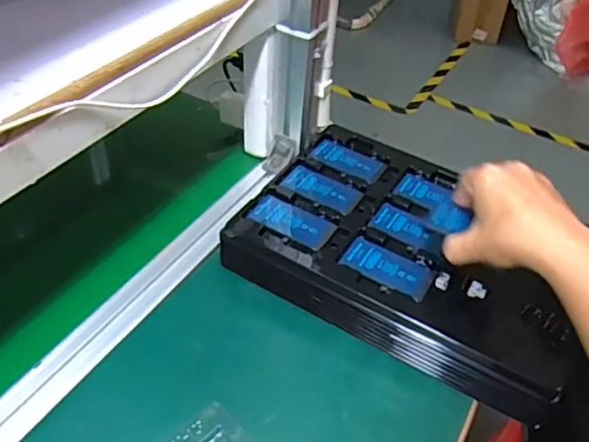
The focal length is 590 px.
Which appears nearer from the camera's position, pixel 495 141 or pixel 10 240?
pixel 10 240

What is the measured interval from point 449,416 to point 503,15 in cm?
248.6

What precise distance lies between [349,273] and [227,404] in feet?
0.538

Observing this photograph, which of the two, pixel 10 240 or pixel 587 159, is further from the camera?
pixel 587 159

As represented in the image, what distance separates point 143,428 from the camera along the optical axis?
471mm

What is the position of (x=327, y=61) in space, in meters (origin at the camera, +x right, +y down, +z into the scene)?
(0.038, -0.188, 0.692)

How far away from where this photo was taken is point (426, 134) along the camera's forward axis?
2218mm

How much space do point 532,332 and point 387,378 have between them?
0.182 metres

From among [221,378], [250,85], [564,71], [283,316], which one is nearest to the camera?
[221,378]

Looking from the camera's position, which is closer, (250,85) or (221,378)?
(221,378)

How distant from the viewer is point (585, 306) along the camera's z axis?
16.15 inches

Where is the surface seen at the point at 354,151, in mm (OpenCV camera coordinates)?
(71, -81, 688)

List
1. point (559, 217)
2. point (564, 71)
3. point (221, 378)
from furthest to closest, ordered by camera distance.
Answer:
point (564, 71), point (221, 378), point (559, 217)

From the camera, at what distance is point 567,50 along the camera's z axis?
2.553 m

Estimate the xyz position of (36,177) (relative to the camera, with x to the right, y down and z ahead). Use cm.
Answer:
(-18.5, -3.2, 42.2)

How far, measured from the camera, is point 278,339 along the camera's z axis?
55.0cm

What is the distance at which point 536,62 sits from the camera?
2.617 m

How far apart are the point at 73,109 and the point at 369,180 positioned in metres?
0.340

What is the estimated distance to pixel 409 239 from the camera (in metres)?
0.590

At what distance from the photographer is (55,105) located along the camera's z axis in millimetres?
419

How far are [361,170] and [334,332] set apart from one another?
0.660 feet

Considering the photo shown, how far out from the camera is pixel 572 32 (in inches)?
98.86

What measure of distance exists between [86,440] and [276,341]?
0.594 feet
